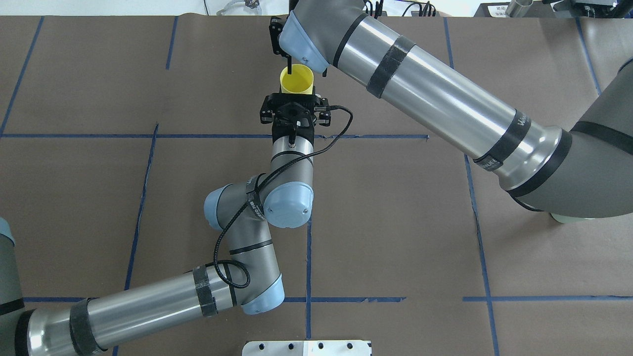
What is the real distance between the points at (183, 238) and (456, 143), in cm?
63.6
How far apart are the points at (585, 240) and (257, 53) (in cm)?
96.3
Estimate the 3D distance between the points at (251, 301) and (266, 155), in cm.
40.7
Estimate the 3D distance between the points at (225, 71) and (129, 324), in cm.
69.4
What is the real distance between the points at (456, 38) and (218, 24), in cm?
70.2
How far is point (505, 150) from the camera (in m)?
0.399
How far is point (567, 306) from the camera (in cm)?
75.7
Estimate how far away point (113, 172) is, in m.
0.858
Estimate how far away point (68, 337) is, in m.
0.472
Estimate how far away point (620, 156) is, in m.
0.361
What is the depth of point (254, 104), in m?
0.931
